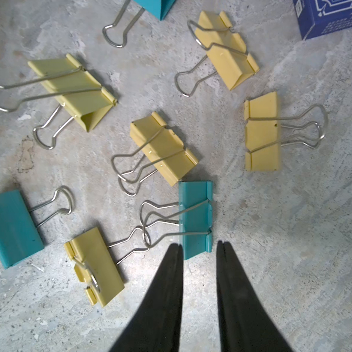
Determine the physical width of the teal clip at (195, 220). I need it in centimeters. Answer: about 2.7 centimeters
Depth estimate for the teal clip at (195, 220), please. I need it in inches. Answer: about 6.0 inches
